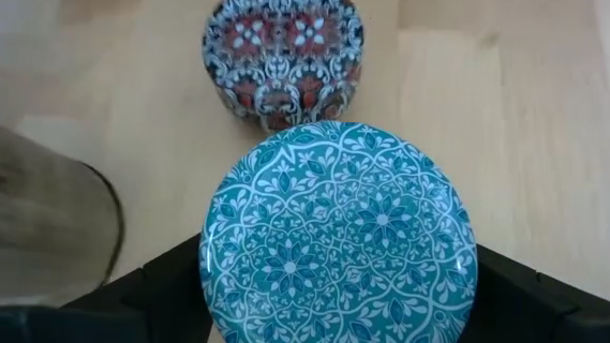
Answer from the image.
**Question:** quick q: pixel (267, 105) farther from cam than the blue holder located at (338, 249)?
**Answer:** yes

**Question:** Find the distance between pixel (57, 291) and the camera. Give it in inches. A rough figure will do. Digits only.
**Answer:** 5

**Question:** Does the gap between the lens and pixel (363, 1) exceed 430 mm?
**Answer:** no

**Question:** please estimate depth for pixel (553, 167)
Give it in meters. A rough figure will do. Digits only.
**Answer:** 0.15

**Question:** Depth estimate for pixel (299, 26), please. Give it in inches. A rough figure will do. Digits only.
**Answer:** 5

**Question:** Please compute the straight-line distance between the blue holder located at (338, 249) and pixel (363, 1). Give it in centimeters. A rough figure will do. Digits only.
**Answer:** 15

